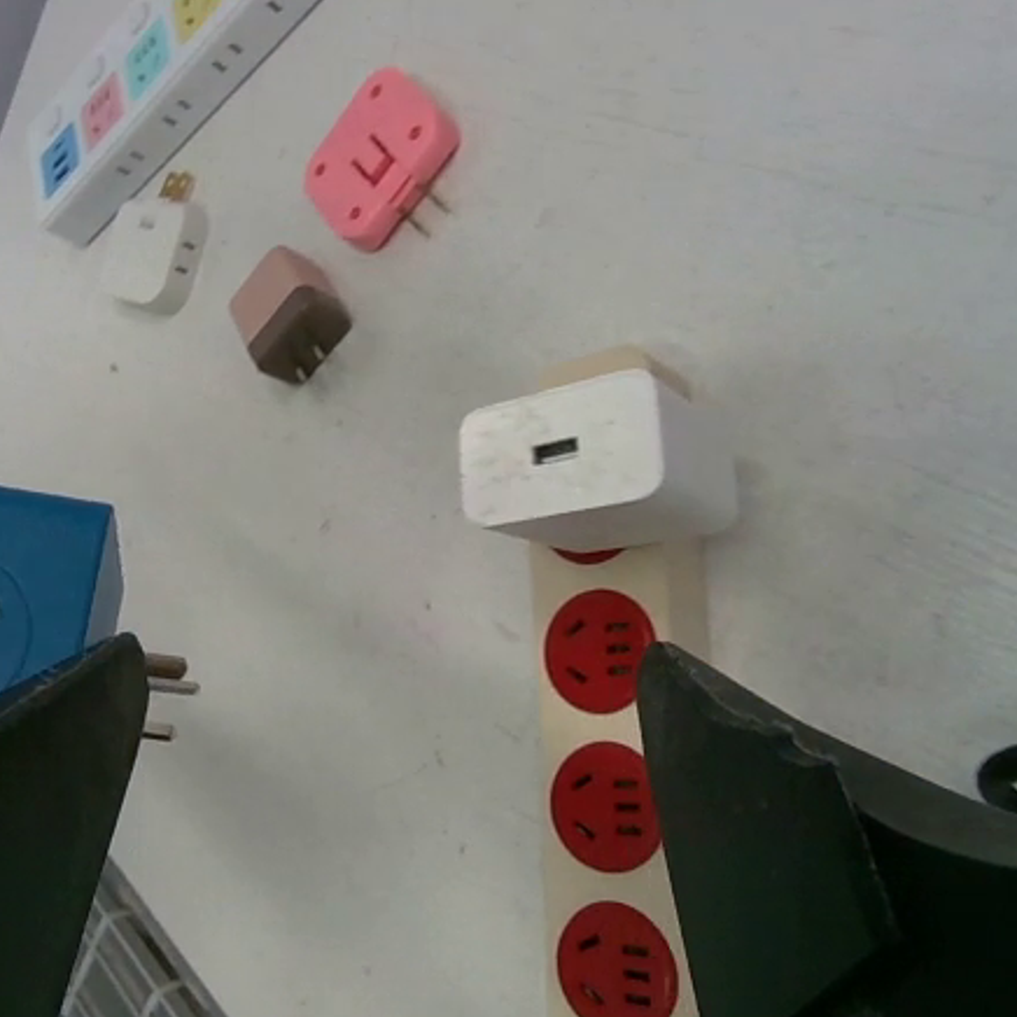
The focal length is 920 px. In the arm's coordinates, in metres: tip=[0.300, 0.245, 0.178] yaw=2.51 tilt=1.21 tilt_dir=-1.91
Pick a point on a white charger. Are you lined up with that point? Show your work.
White charger: pixel (595, 458)
Where the gripper would land, going straight down: (735, 712)
Gap right in the image ≈ 0.003 m
Gap up in the image ≈ 0.055 m
Image right, in the arm's axes = (cos(yaw), sin(yaw)) = (cos(2.51), sin(2.51)) = (-0.807, 0.590)
Image up, in the arm's axes = (-sin(yaw), cos(yaw)) = (-0.590, -0.807)
Move = gap right × image right + gap up × image up = 0.003 × (-0.807, 0.590) + 0.055 × (-0.590, -0.807) = (-0.035, -0.043) m
New position = tip + move = (0.300, 0.245) + (-0.035, -0.043) = (0.265, 0.202) m
Distance to move = √((-0.035)² + (-0.043)²) = 0.055 m
Lined up (within 0.02 m)? 0.055 ≥ 0.02, so no
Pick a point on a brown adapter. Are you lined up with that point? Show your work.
Brown adapter: pixel (292, 313)
Where the gripper would land, going straight down: (735, 712)
Gap right in the image ≈ -0.162 m
Gap up in the image ≈ 0.169 m
Image right, in the arm's axes = (cos(yaw), sin(yaw)) = (cos(2.51), sin(2.51)) = (-0.807, 0.590)
Image up, in the arm's axes = (-sin(yaw), cos(yaw)) = (-0.590, -0.807)
Move = gap right × image right + gap up × image up = -0.162 × (-0.807, 0.590) + 0.169 × (-0.590, -0.807) = (0.031, -0.232) m
New position = tip + move = (0.300, 0.245) + (0.031, -0.232) = (0.331, 0.013) m
Distance to move = √(0.031² + (-0.232)²) = 0.234 m
Lined up (within 0.02 m)? 0.234 ≥ 0.02, so no
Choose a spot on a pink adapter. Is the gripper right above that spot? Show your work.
Pink adapter: pixel (376, 157)
Where the gripper would land, going straight down: (735, 712)
Gap right in the image ≈ -0.124 m
Gap up in the image ≈ 0.230 m
Image right, in the arm's axes = (cos(yaw), sin(yaw)) = (cos(2.51), sin(2.51)) = (-0.807, 0.590)
Image up, in the arm's axes = (-sin(yaw), cos(yaw)) = (-0.590, -0.807)
Move = gap right × image right + gap up × image up = -0.124 × (-0.807, 0.590) + 0.230 × (-0.590, -0.807) = (-0.036, -0.259) m
New position = tip + move = (0.300, 0.245) + (-0.036, -0.259) = (0.264, -0.014) m
Distance to move = √((-0.036)² + (-0.259)²) = 0.261 m
Lined up (within 0.02 m)? 0.261 ≥ 0.02, so no
